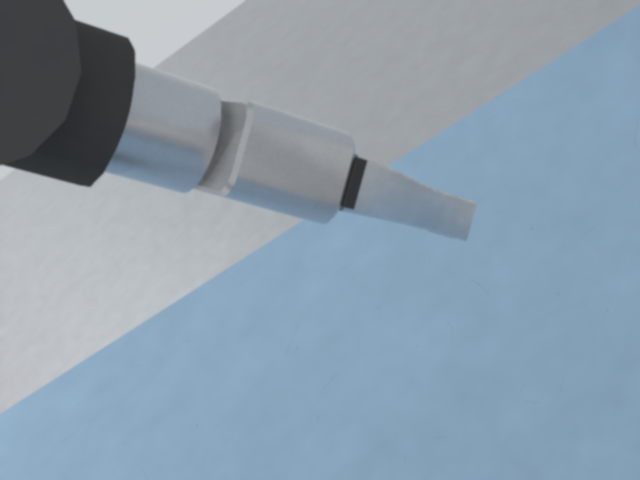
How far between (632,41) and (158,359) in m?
0.45

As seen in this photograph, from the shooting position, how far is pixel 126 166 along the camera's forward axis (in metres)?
0.47

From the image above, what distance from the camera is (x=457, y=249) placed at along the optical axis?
0.75 meters

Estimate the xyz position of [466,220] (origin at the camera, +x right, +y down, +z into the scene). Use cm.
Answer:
(7.2, -1.0, 55.1)

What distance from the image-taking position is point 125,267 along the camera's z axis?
3.20m

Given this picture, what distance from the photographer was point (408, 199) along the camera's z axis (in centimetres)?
51.9

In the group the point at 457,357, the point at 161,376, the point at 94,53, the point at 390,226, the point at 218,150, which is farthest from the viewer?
the point at 161,376

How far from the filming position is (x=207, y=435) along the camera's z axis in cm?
77.9

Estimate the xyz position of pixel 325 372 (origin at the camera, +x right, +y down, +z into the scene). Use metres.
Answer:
(0.004, 0.088, 0.742)

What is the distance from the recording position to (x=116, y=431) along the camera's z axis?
874 millimetres

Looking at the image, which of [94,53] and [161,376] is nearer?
[94,53]

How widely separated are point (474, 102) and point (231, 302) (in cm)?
172.1

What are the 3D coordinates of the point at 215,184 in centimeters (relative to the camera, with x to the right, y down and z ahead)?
(-4.4, -2.3, 47.0)

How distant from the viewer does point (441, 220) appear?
0.54 meters

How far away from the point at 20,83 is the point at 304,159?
4.81 inches

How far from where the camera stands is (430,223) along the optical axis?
0.54 meters

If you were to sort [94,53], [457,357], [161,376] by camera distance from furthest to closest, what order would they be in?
[161,376] → [457,357] → [94,53]

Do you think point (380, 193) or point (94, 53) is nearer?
point (94, 53)

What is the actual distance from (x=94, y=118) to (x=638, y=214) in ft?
1.14

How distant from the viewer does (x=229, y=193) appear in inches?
18.17

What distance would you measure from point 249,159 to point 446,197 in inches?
4.87
